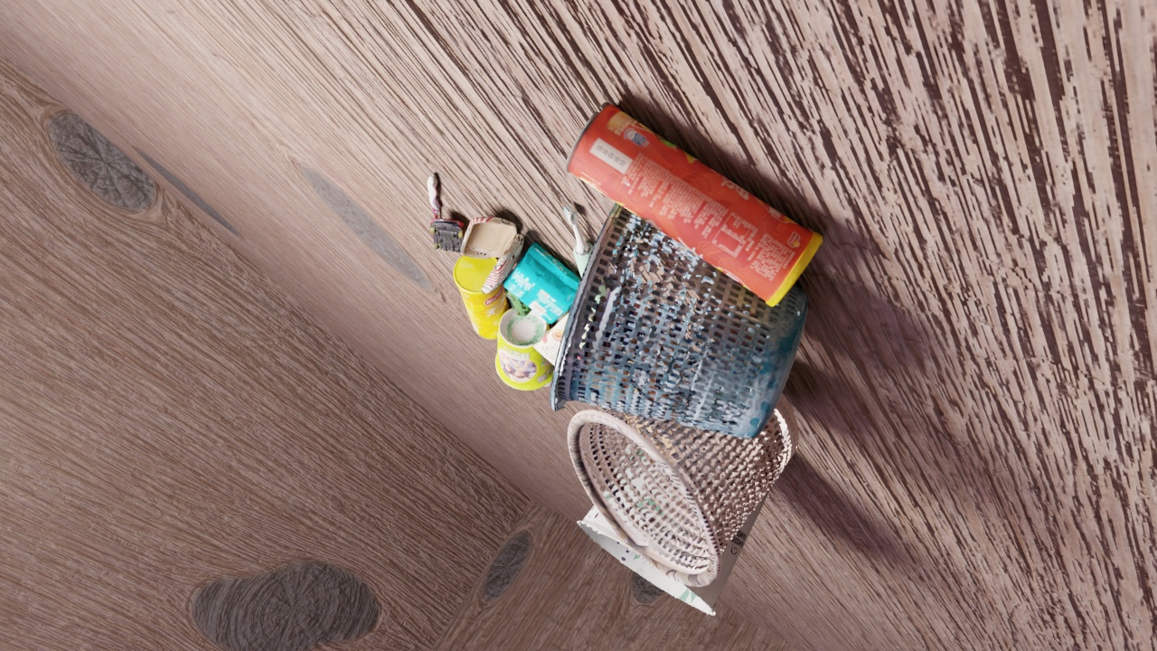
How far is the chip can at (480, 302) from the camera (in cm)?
132.6
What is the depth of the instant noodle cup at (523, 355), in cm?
136.3
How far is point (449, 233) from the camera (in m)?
1.196
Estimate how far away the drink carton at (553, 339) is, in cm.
116.6
